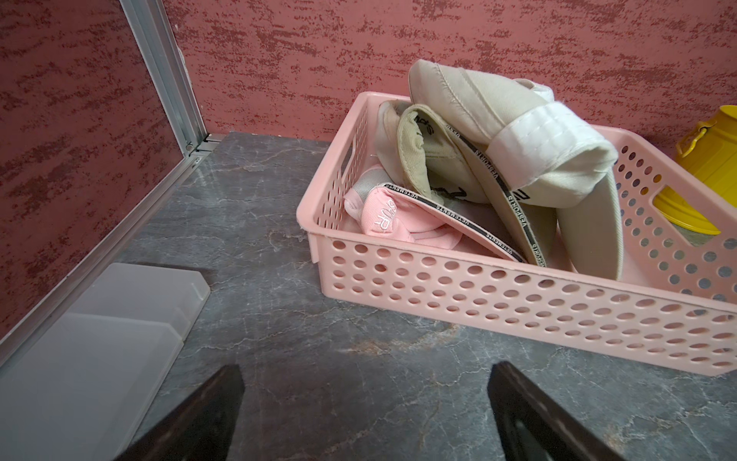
[request] Is the cream cap at pixel x=498, y=119 less than 20 centimetres from the camera?
A: Yes B: No
[reply] A: Yes
[request] Is the basket at pixel x=518, y=304 less than 13 centimetres from the camera?
A: Yes B: No
[reply] B: No
[request] Is the point at x=327, y=108 less than 20 centimetres from the camera?
A: Yes B: No
[reply] B: No
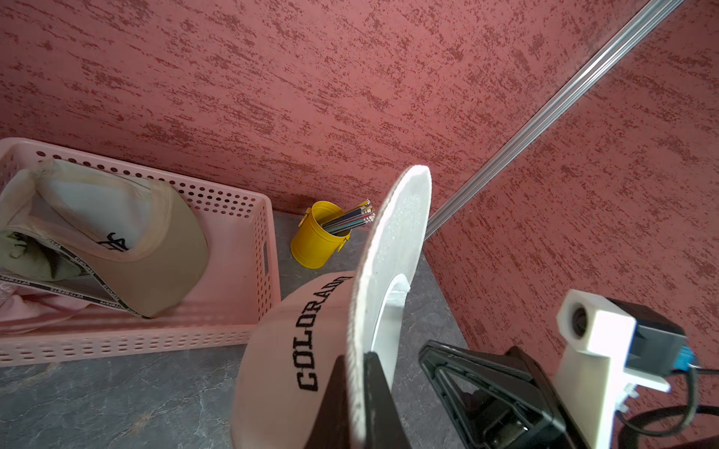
[request] Is the pink basket at pixel x=233, y=307 less than 25 centimetres from the camera?
A: No B: Yes
[reply] A: No
[request] Is the point at x=423, y=412 less than 100 centimetres from the camera?
A: Yes B: No
[reply] A: Yes
[request] Is the yellow cup at pixel x=315, y=241 less than 40 centimetres from the camera?
A: No B: Yes
[reply] A: No
